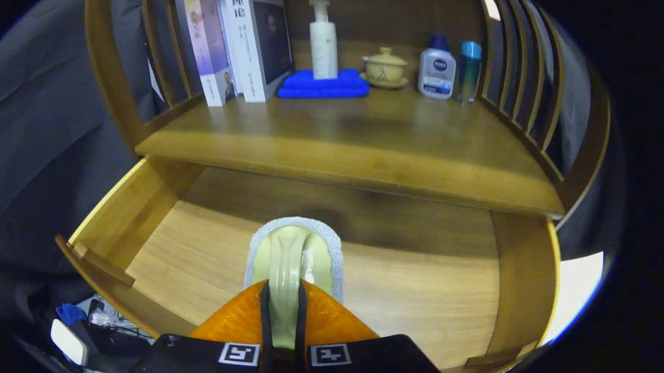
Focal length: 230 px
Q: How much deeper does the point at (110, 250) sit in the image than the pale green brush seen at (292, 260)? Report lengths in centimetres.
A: 4.3
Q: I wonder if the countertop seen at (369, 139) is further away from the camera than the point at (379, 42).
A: No.
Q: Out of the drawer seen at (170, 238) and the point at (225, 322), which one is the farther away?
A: drawer seen at (170, 238)
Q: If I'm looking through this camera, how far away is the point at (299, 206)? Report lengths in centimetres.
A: 31.3
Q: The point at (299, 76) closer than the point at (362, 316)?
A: No.
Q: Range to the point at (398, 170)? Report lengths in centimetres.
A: 19.5
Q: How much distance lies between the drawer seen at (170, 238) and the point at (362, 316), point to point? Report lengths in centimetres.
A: 26.9
